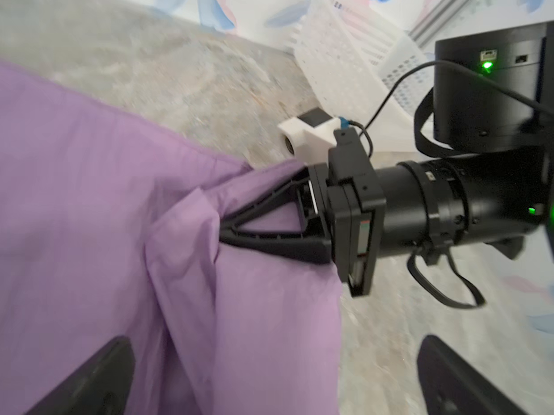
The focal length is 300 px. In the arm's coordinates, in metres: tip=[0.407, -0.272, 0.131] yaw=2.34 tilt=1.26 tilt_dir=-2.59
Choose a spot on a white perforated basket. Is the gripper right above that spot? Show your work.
White perforated basket: pixel (340, 44)
Spot straight below the gripper: (167, 395)
Offset right in the image ~ 0.119 m
Offset up in the image ~ 0.368 m
Image right, in the arm's axes = (cos(yaw), sin(yaw)) = (cos(2.34), sin(2.34)) = (-0.696, 0.718)
Image up, in the arm's axes = (-sin(yaw), cos(yaw)) = (-0.718, -0.696)
Move = offset right * image right + offset up * image up = 0.119 * (-0.696, 0.718) + 0.368 * (-0.718, -0.696) = (-0.347, -0.171) m
New position = tip + move = (0.407, -0.272) + (-0.347, -0.171) = (0.060, -0.443) m
Length of the move = sqrt((-0.347)**2 + (-0.171)**2) = 0.387 m
Lined up (within 0.02 m)? 0.387 >= 0.02, so no
